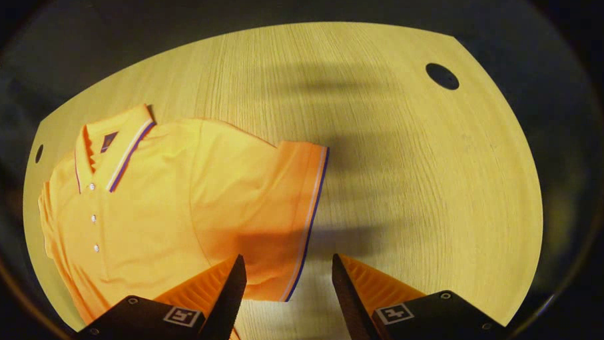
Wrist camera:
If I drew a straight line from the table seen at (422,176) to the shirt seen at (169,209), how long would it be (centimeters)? 22.9
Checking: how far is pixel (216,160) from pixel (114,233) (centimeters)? 15.9
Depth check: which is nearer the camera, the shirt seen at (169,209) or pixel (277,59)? shirt seen at (169,209)
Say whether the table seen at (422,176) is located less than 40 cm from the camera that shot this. Yes.
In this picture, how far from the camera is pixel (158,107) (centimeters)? 20.2
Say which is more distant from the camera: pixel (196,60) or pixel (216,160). pixel (196,60)
